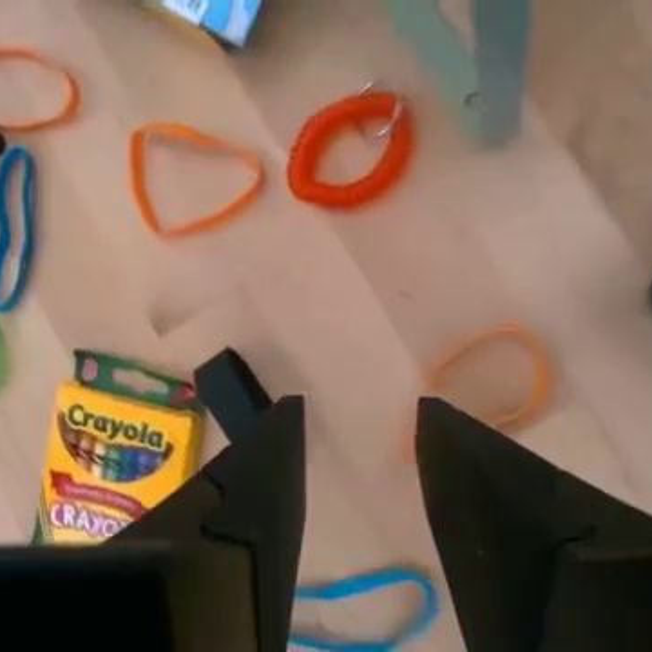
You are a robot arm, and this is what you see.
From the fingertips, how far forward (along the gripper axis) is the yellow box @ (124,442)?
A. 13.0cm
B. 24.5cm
A.

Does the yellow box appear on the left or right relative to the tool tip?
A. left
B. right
A.

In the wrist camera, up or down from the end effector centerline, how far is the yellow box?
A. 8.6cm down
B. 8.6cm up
A.

